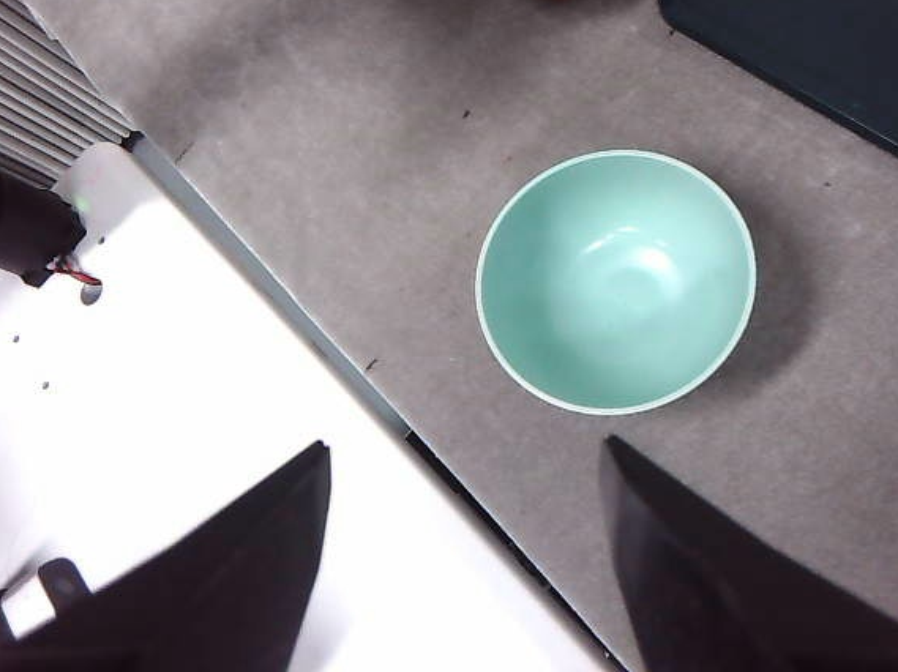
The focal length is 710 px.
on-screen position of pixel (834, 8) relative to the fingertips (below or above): above
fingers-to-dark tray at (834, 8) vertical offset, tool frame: up 7 cm
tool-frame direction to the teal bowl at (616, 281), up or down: down
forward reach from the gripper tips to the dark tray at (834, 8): 28 cm
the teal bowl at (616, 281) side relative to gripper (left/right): right
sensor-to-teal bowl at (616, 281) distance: 36 cm
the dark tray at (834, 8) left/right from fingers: right 19 cm
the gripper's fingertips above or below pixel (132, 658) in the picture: above
